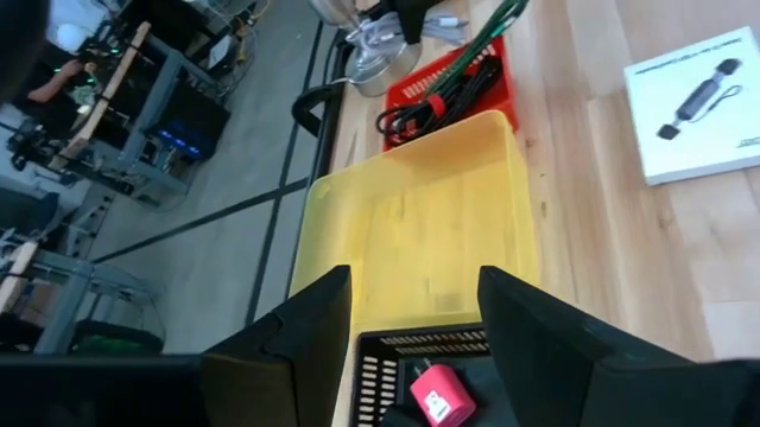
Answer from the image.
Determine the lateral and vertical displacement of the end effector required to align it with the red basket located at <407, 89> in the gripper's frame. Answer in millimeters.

right: 20 millimeters, up: 42 millimeters

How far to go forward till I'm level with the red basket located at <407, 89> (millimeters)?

414 millimeters

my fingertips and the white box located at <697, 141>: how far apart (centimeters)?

29 centimeters

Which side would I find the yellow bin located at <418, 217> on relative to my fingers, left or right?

right

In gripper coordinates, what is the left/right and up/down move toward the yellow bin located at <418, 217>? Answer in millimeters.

right: 30 millimeters, down: 96 millimeters

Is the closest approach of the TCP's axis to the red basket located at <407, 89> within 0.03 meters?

no

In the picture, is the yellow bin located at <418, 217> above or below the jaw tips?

above

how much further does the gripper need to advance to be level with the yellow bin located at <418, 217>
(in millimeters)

320 millimeters

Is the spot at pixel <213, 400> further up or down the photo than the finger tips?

down

